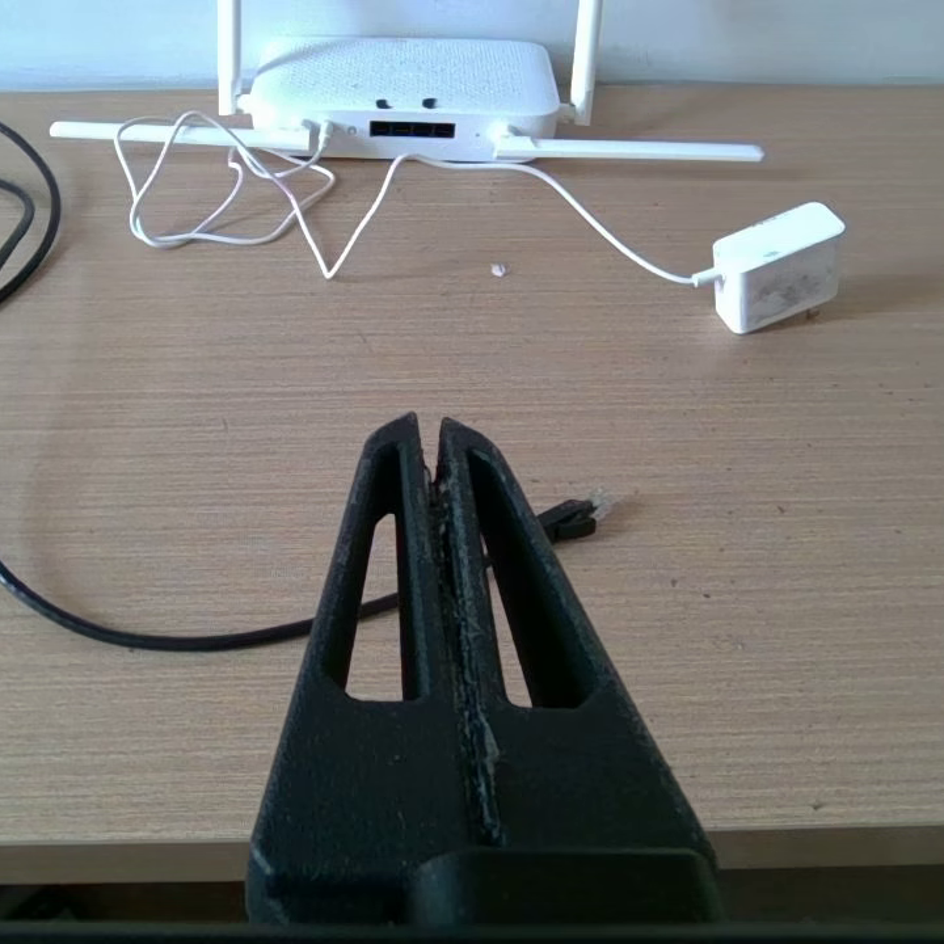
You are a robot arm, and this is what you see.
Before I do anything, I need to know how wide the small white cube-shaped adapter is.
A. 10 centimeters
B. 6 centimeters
B

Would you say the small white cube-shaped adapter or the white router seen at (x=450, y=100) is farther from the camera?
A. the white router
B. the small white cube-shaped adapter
A

